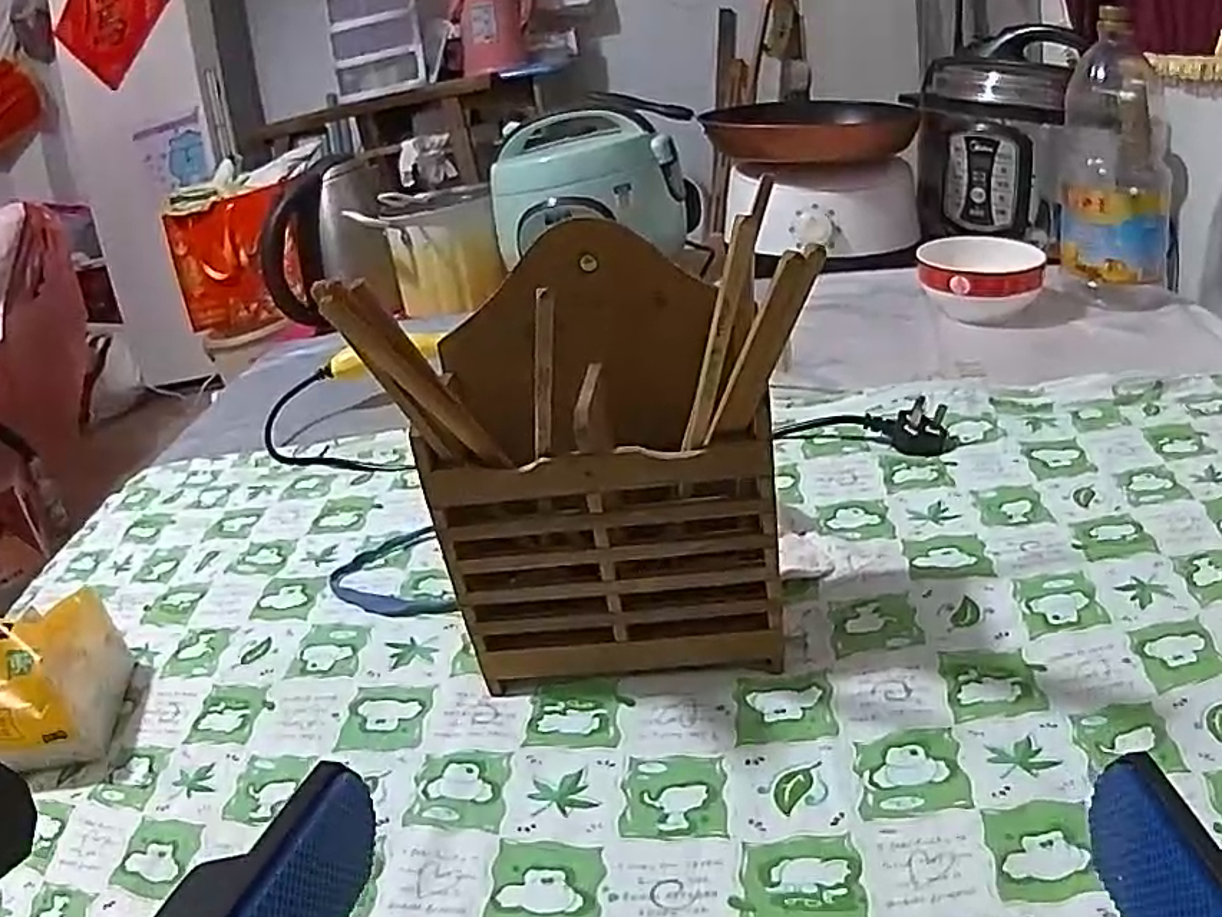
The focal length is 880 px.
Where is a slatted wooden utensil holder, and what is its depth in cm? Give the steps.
Location: (618, 574)
Opposite edges: (575, 221), (611, 674)
Size in pixels = √((611 - 575)² + (674 - 221)²) = 454 px
Physical size ≈ 20.0 cm
Depth = focal length × physical size / size in pixels = 880 × 20.0 / 454 = 38.8 cm
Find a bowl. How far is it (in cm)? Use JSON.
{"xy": [980, 273], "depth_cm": 72.0}
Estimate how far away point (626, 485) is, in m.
0.347
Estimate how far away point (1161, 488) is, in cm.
48.7
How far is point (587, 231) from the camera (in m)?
0.355
